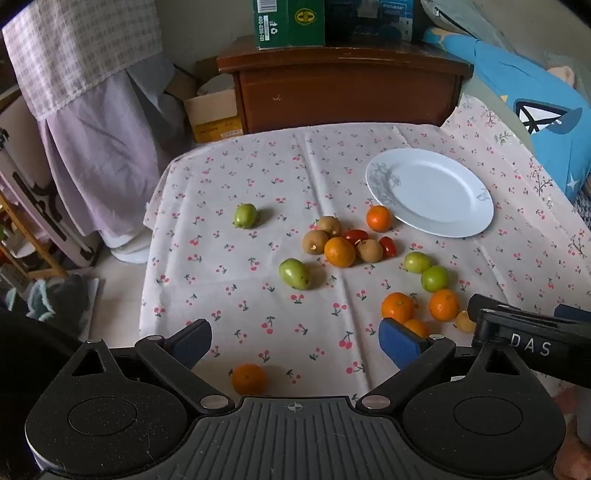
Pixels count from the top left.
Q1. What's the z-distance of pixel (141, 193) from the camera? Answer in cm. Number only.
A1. 58.7

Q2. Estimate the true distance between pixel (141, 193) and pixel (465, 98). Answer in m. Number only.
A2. 0.760

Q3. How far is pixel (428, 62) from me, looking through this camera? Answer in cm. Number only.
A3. 37.3

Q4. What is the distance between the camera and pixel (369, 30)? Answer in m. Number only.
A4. 0.498

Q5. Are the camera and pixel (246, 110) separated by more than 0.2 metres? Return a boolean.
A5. true

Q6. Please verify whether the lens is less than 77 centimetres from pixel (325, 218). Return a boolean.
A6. true

